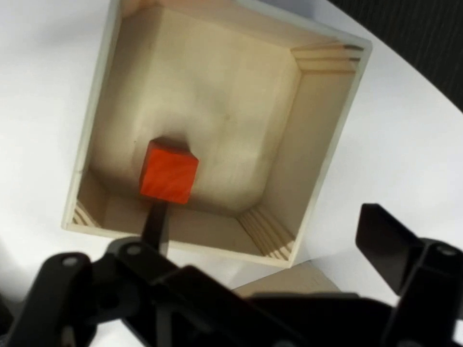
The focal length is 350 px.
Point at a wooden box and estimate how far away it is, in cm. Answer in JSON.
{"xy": [227, 76], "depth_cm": 23.3}
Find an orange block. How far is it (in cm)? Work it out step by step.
Position in the image: (170, 164)
Edges: (143, 166), (194, 179)
Size in pixels = √((194 - 143)² + (179 - 166)²) = 53 px
True size ≈ 3.1 cm
Depth = focal length · true size / size in pixels = 350 · 3.1 / 53 = 20.5 cm
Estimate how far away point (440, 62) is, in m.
1.06
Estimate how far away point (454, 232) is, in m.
0.30
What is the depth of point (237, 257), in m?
0.20
